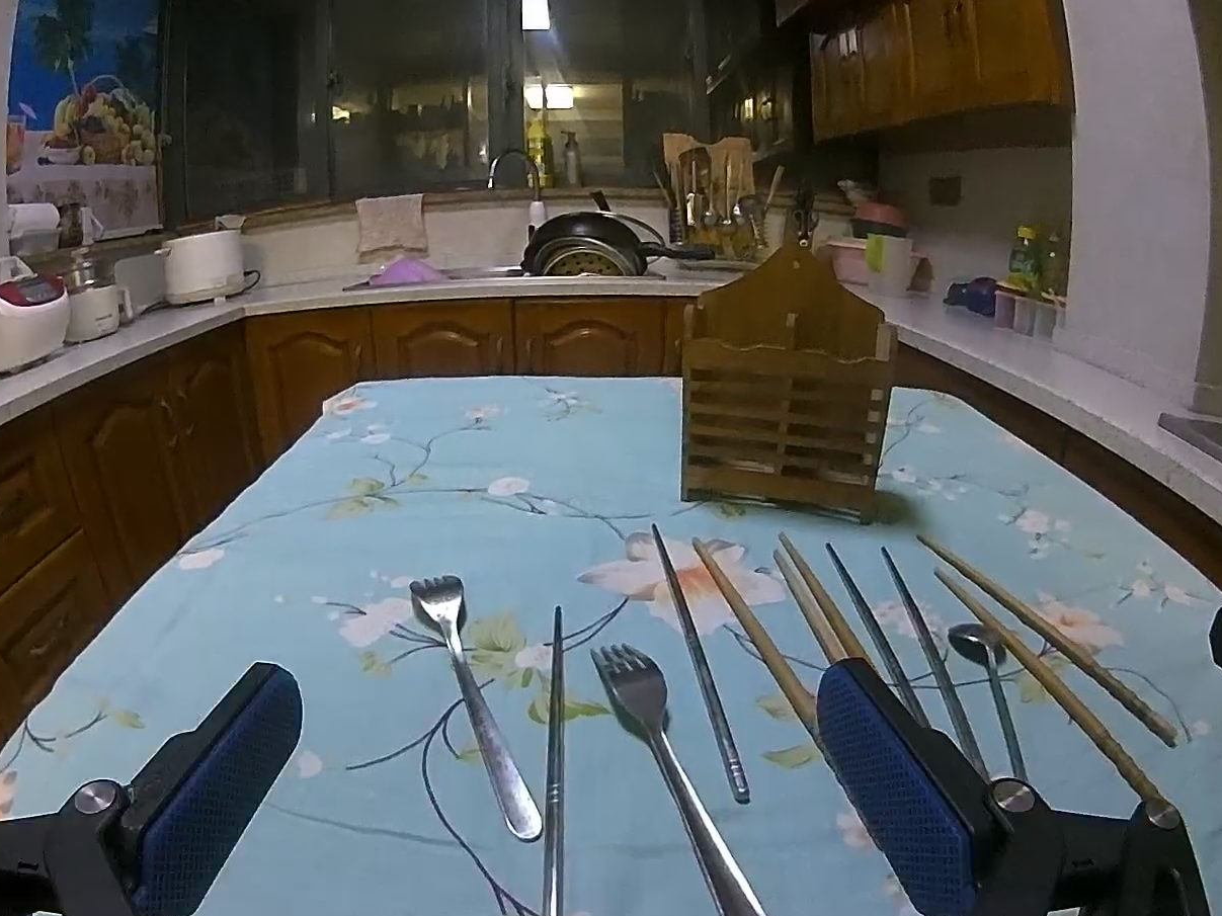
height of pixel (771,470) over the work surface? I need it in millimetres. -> Its height is 27 mm.
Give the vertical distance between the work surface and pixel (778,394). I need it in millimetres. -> Its height is 83 mm.
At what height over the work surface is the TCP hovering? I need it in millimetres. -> The tips are 106 mm up.
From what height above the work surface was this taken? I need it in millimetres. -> It's 192 mm up.
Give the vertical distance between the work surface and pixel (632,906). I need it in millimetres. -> Its height is 0 mm.
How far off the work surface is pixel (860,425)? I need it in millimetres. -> It's 68 mm up.
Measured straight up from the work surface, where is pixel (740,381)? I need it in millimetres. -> It's 88 mm up.
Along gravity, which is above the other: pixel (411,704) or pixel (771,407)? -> It's pixel (771,407).
